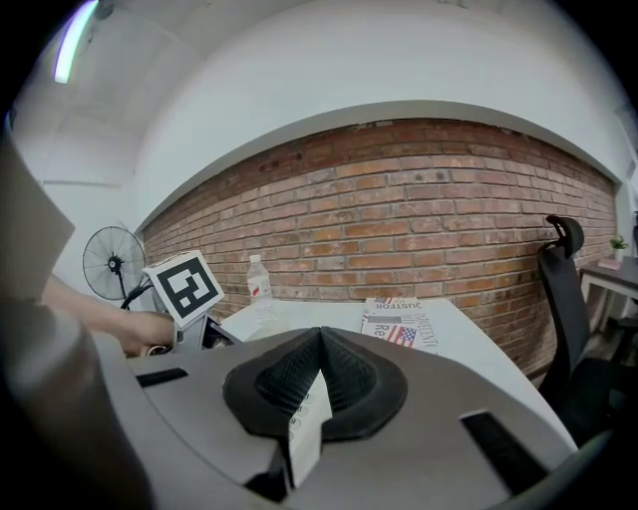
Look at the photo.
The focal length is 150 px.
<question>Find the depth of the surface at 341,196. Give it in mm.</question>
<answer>550</answer>
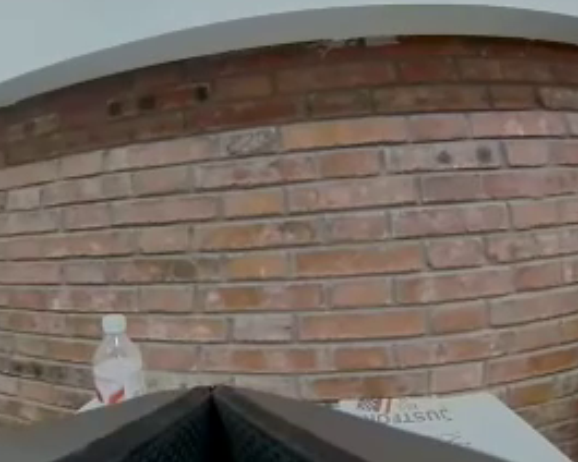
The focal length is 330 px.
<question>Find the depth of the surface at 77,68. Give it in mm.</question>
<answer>512</answer>
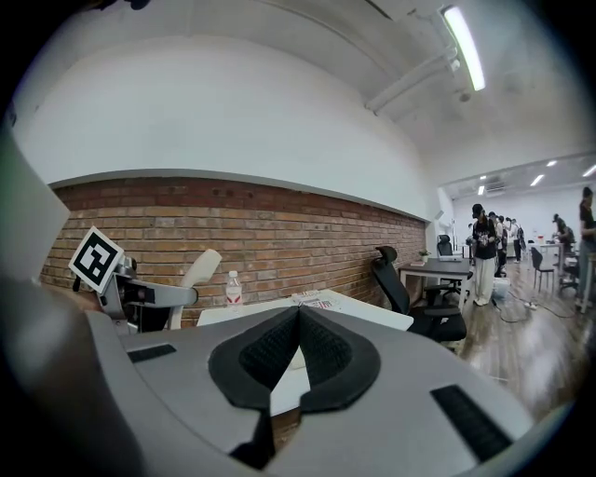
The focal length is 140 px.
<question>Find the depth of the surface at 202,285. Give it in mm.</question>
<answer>631</answer>
